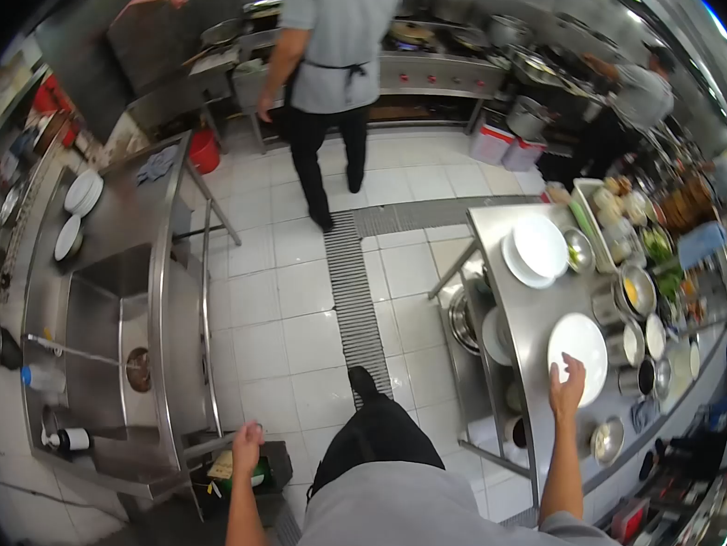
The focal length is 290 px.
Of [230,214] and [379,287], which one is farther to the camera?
[230,214]

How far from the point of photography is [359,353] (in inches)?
55.52

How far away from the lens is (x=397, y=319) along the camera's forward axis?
146.4 centimetres

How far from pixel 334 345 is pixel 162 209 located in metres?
1.008

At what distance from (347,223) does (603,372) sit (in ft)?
4.762

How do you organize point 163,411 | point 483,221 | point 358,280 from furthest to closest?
point 358,280 > point 483,221 > point 163,411

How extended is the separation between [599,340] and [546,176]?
1919mm

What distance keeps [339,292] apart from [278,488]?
1037 mm

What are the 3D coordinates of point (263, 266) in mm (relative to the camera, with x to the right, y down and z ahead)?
(-564, -40, 1542)

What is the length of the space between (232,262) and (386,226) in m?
0.925

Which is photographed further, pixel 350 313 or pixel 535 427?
pixel 350 313

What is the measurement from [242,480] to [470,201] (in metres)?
1.879

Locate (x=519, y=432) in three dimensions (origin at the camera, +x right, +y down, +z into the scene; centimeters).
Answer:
(52.5, 53.0, 74.9)

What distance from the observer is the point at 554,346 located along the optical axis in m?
0.583

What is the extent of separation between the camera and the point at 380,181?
1.732m

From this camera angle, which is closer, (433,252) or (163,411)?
(163,411)

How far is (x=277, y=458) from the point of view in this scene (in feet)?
3.426

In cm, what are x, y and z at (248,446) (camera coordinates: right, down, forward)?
(-24.7, 35.9, 48.6)

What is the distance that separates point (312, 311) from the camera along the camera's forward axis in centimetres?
144.6

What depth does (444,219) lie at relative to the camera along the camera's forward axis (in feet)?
5.522

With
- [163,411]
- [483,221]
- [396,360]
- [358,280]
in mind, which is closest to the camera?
[163,411]

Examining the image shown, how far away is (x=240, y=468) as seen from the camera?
0.435 metres

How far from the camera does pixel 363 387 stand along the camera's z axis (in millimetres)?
1343
